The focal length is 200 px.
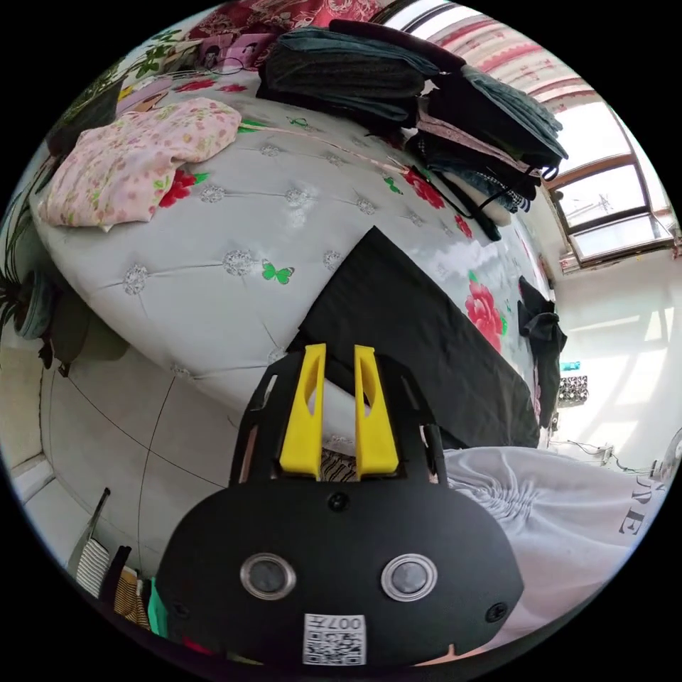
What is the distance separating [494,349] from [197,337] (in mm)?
688

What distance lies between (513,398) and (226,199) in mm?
946

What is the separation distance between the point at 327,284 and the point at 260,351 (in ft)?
0.458

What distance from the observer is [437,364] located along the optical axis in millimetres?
379

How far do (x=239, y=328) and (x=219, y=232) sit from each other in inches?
5.85

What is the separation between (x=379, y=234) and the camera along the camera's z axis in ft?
1.159

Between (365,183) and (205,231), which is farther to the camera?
(365,183)

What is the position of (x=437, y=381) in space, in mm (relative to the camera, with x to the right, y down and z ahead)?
(189, 68, 375)

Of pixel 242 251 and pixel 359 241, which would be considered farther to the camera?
pixel 359 241

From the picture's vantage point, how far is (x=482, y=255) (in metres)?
0.578

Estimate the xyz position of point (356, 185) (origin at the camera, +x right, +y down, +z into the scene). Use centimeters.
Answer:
(2.6, -35.2, 35.1)

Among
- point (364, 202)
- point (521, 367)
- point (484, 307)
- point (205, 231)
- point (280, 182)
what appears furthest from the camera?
point (521, 367)

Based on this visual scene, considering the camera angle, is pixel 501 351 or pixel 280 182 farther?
pixel 501 351

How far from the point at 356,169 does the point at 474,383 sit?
0.593 meters

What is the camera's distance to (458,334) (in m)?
0.422

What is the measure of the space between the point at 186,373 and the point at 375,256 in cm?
35.5

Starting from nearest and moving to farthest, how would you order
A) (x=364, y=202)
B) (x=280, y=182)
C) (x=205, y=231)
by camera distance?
1. (x=205, y=231)
2. (x=280, y=182)
3. (x=364, y=202)

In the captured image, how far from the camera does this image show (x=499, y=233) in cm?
62.6

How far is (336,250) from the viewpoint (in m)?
0.310

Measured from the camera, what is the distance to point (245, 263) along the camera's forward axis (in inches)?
9.52

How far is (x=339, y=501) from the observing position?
49 millimetres

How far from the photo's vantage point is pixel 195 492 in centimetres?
79.7

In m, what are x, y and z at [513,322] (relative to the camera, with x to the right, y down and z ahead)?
(0.694, -0.105, 0.645)
